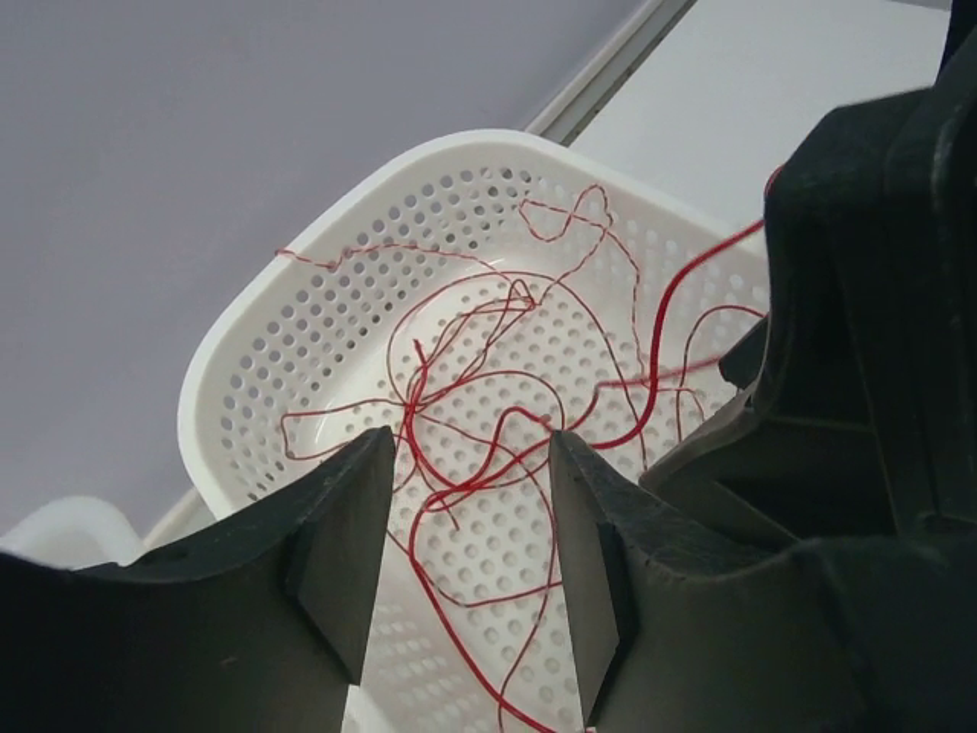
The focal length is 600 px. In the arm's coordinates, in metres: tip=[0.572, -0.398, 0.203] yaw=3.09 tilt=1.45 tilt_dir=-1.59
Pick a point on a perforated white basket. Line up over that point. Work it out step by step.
Perforated white basket: at (299, 342)
Where the gripper would land: (570, 583)
Gap right in the image: about -0.134 m
Gap up in the image: about 0.127 m
Image right, in the arm's axes = (cos(yaw), sin(yaw)) = (cos(3.09), sin(3.09)) = (-0.999, 0.052)
Image up, in the arm's axes = (-sin(yaw), cos(yaw)) = (-0.052, -0.999)
Move = gap right * image right + gap up * image up = -0.134 * (-0.999, 0.052) + 0.127 * (-0.052, -0.999) = (0.127, -0.134) m
Goal = tip + move = (0.572, -0.398) + (0.127, -0.134) = (0.699, -0.532) m
Length of the move = sqrt(0.127^2 + (-0.134)^2) = 0.185 m
Lined up before moving (within 0.02 m)? 0.185 >= 0.02, so no
